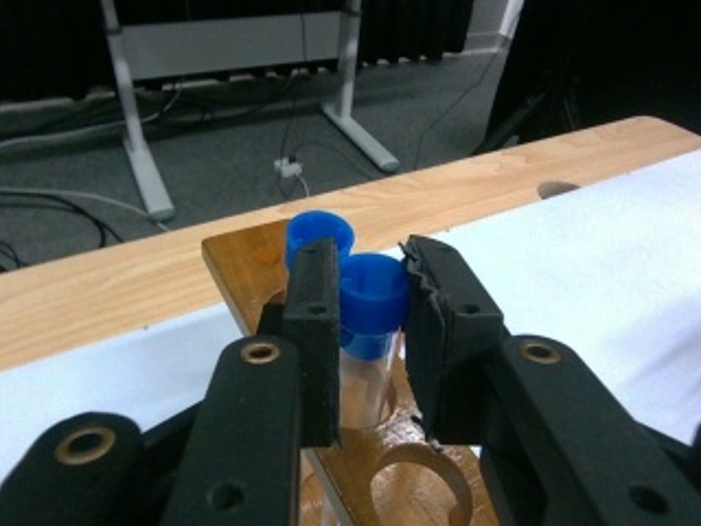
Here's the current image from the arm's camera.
Could you estimate how far point column 362, row 334 is from the camera? Use meters. Somewhere near 0.09m.
From where this photo was taken, how far away is point column 397, row 40? Use meters. The camera is 2.28m from point column 397, row 40.
Give the depth of point column 465, row 73 relative to the camera. Use meters. 2.39m, roughly.
How far away does point column 125, row 204 sit from the point where this was shot? Use meters. Roughly 1.34m from the viewpoint.
How far back from the lens is point column 489, row 375? Use meters. Roughly 0.07m from the viewpoint.
Point column 97, row 152 and point column 401, row 27: which is further from the camera? Point column 401, row 27 lies farther out.
